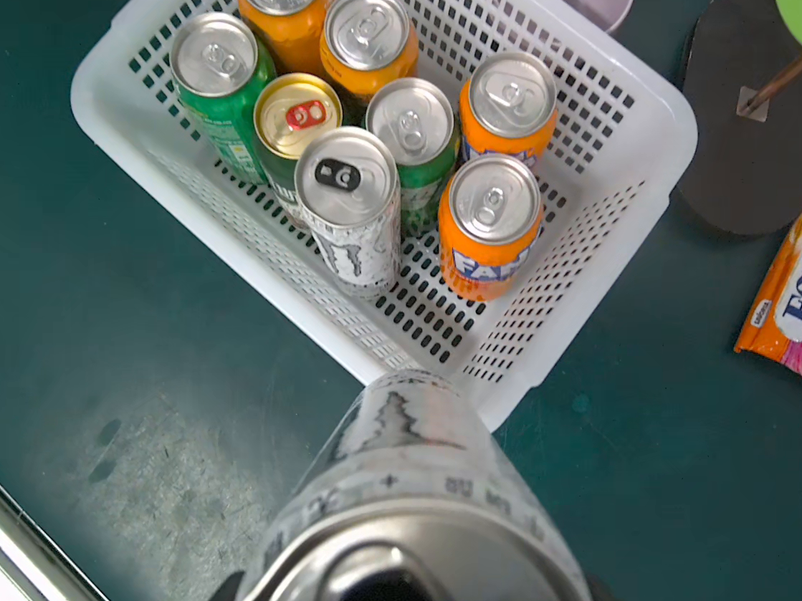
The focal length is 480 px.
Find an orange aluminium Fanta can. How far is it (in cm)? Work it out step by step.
Pixel: (489, 208)
Edges: (439, 228), (539, 228)
Apparent size = 539 - 439 = 100 px
Physical size ≈ 5.9 cm
Depth = focal length · physical size / apparent size = 480 · 5.9 / 100 = 28.3 cm
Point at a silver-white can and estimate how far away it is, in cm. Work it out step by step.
Pixel: (345, 167)
Edges: (307, 225), (399, 201)
Apparent size = √((399 - 307)² + (225 - 201)²) = 95 px
Physical size ≈ 5.1 cm
Depth = focal length · physical size / apparent size = 480 · 5.1 / 95 = 25.8 cm
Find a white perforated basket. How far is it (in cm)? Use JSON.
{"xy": [613, 164], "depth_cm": 37.1}
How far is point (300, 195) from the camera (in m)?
0.258
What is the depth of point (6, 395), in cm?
39.4
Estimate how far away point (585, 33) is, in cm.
32.8
